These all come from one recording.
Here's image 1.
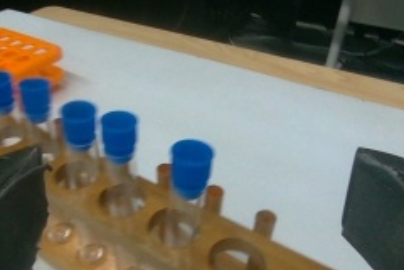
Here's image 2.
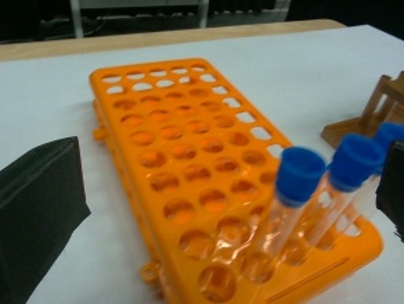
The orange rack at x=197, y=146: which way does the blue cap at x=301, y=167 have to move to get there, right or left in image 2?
left
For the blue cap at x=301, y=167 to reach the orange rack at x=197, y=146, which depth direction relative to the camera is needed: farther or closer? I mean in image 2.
farther
